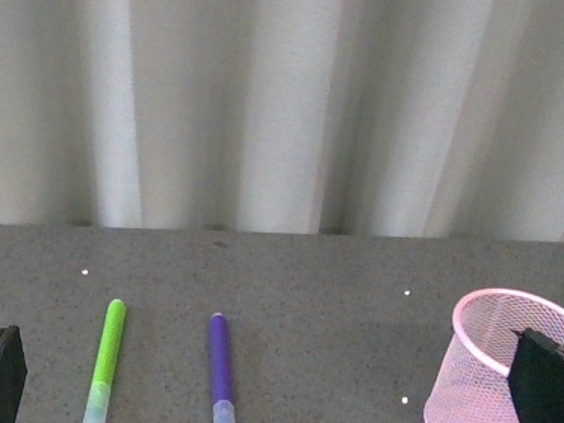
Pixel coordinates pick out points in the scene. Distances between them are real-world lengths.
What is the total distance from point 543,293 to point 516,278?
3.0 centimetres

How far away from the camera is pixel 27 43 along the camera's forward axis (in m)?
0.54

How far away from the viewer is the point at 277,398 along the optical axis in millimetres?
455

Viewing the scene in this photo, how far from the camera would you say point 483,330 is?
446mm

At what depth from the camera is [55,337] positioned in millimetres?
478

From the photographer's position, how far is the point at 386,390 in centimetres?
47.8

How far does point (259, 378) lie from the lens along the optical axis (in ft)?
1.54

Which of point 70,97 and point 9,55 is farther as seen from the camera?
point 70,97

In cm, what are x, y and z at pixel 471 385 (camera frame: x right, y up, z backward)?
(11.8, -11.0, -39.3)

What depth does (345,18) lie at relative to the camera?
0.54 metres

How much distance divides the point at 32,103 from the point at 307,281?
321 mm

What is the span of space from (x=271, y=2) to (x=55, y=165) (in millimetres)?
278

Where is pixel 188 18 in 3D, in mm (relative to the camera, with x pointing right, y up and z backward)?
(-84, 172, -537)

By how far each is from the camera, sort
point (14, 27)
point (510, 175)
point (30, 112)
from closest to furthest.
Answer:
point (14, 27)
point (30, 112)
point (510, 175)

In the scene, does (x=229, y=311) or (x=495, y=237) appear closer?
(x=229, y=311)

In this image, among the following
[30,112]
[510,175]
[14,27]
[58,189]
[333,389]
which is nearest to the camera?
[333,389]

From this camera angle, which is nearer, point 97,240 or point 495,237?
point 97,240

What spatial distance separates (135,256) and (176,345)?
13.8 centimetres

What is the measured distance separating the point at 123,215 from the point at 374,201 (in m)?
0.27

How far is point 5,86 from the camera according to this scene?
54.5 cm

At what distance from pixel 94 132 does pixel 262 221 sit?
0.659ft

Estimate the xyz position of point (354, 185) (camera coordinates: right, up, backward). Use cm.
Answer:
(7.8, 2.9, -68.3)

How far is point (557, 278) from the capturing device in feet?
2.13
